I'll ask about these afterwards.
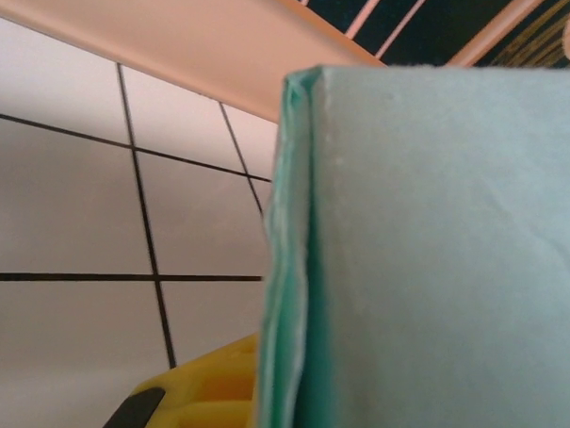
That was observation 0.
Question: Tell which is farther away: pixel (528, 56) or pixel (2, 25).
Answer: Pixel (528, 56).

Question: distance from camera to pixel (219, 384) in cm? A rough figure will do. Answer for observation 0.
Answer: Roughly 7 centimeters.

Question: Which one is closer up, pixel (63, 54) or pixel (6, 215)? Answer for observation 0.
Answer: Pixel (6, 215).

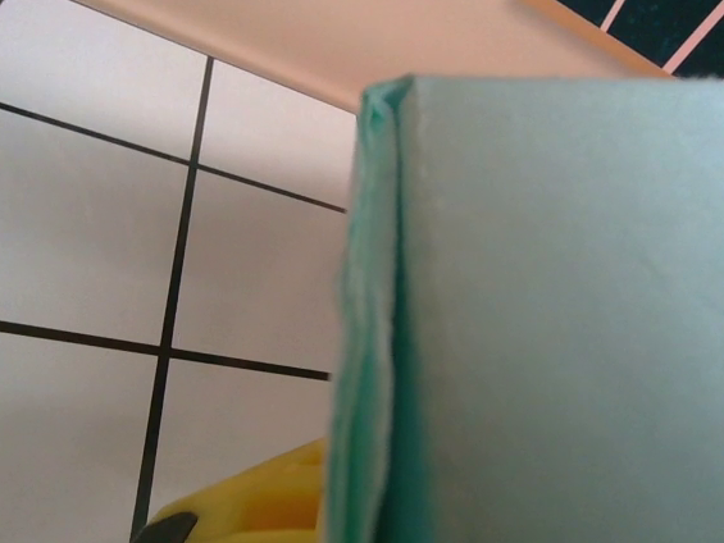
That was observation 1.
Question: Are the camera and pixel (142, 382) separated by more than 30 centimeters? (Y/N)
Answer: N.

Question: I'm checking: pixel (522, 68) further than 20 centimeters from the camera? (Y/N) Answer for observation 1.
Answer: Y.

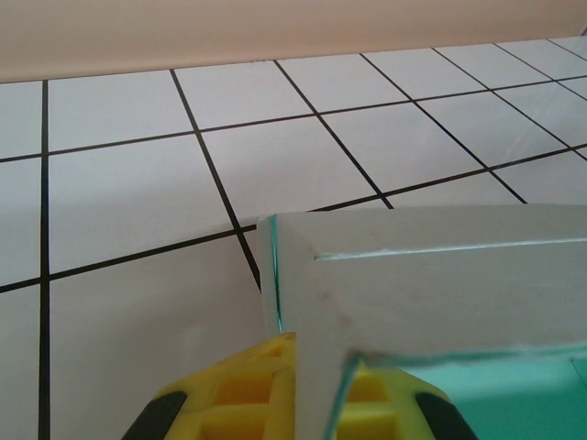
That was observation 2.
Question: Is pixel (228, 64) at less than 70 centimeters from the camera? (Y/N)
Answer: Y.

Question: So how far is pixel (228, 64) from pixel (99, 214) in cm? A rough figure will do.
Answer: Roughly 20 centimeters.

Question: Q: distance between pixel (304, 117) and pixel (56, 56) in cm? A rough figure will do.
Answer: Roughly 22 centimeters.

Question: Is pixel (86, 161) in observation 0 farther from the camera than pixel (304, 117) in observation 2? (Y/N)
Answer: N.

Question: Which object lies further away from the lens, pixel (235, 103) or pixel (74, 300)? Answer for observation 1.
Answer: Pixel (235, 103).

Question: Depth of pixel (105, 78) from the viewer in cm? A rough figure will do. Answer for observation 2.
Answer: Roughly 30 centimeters.

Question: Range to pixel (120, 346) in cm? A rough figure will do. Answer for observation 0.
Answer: Roughly 17 centimeters.

